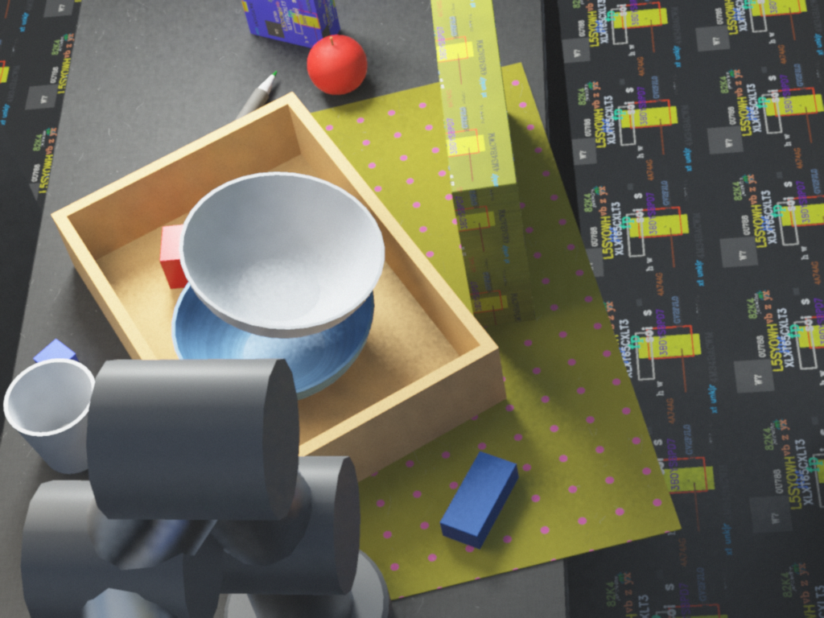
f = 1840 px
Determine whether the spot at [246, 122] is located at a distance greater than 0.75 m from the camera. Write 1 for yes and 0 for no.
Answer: 1
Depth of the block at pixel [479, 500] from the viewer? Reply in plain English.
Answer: 1.53 m or so.
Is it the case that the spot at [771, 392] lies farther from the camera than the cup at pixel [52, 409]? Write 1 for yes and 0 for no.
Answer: 1
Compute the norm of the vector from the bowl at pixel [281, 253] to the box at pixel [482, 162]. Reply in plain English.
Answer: Roughly 0.24 m in a straight line.
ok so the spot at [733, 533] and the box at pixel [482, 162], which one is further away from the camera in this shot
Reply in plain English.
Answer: Farther: the spot at [733, 533]
